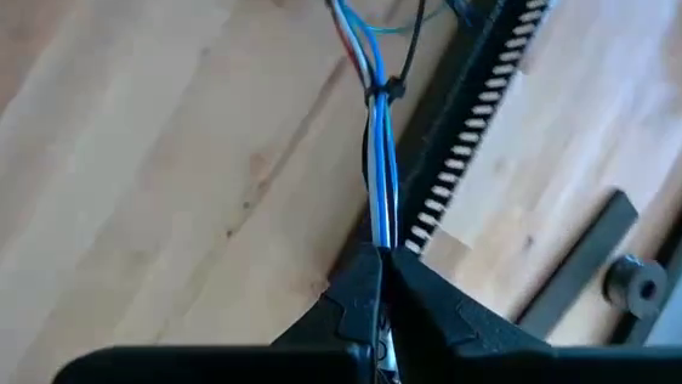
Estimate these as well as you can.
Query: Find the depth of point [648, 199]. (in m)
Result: 0.482 m.
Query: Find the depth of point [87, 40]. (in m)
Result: 0.263 m.
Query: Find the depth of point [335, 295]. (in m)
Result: 0.073 m.
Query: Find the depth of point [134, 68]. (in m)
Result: 0.275 m.
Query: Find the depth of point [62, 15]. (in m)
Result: 0.257 m.
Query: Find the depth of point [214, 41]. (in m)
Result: 0.293 m.
